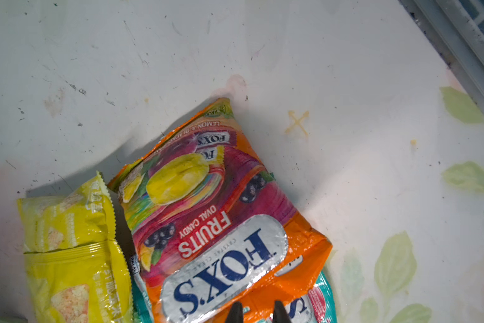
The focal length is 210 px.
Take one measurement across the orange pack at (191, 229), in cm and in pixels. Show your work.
Real size ≈ 15.1 cm
Endpoints: (141, 158), (256, 320)
Size in the image = √((256 − 141)² + (320 − 158)²) = 199 px
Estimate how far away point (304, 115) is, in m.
0.190
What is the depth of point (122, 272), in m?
0.173
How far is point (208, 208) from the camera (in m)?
0.152
